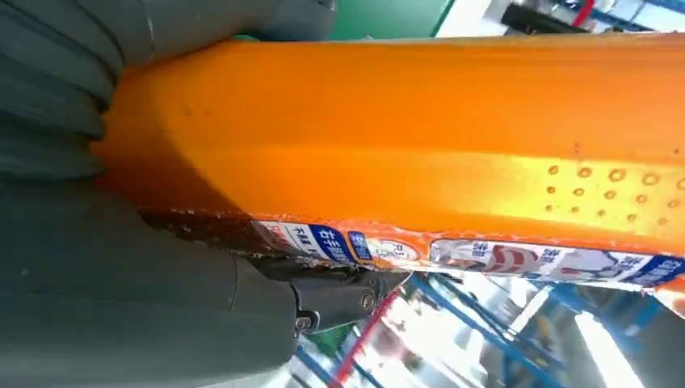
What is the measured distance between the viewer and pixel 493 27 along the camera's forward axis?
0.974 m

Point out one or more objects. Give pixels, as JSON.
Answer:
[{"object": "orange wall", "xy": [421, 137]}]
